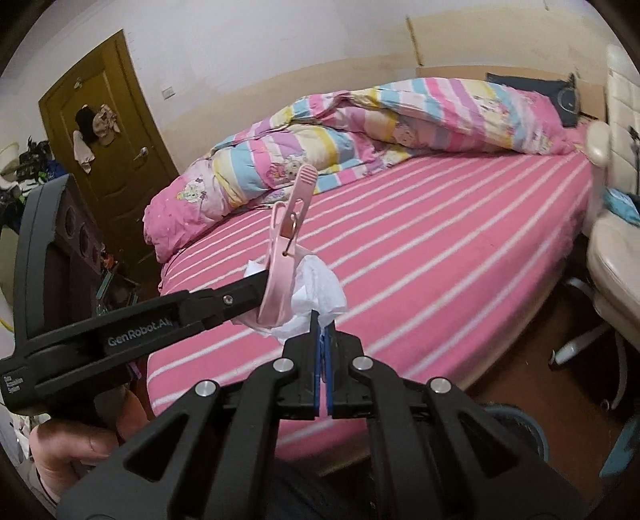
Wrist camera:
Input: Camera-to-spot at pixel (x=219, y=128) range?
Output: 151.8 cm
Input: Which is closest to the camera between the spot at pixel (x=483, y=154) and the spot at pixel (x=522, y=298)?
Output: the spot at pixel (x=522, y=298)
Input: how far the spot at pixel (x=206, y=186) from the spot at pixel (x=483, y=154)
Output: 96.8 cm
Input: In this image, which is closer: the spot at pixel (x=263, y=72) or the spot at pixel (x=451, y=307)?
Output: the spot at pixel (x=451, y=307)
